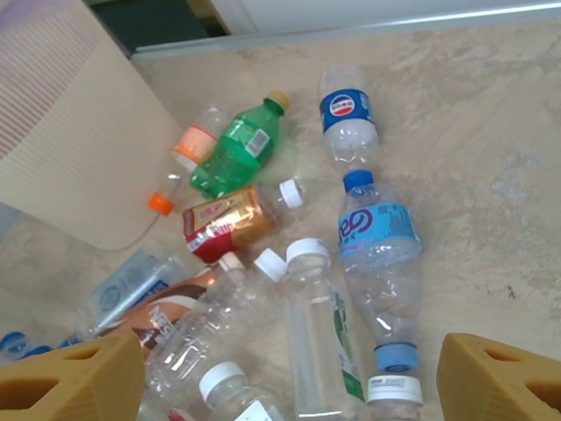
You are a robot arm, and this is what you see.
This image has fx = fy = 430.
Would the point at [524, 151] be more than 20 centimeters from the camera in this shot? yes
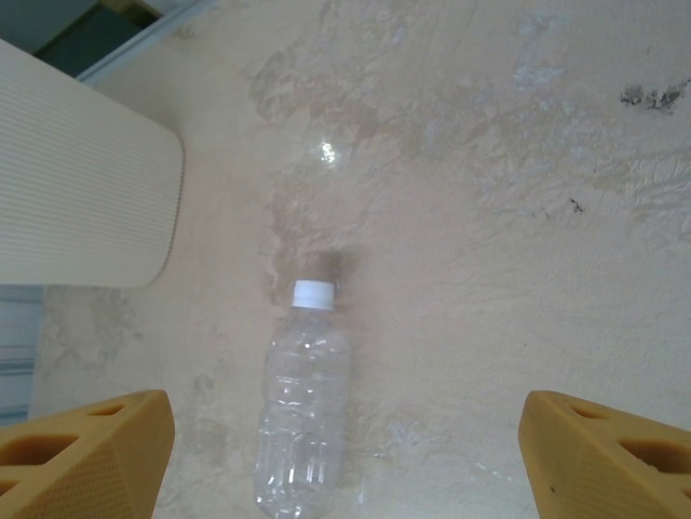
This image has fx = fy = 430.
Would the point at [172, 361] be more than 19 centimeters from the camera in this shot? yes
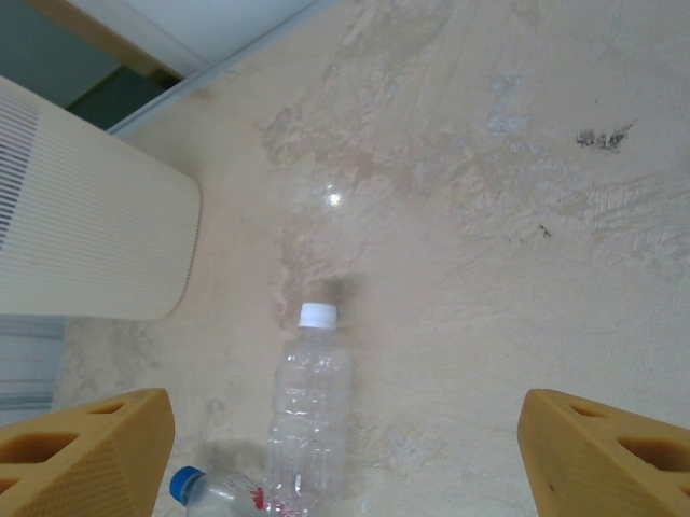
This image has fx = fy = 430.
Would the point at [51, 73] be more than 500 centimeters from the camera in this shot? no
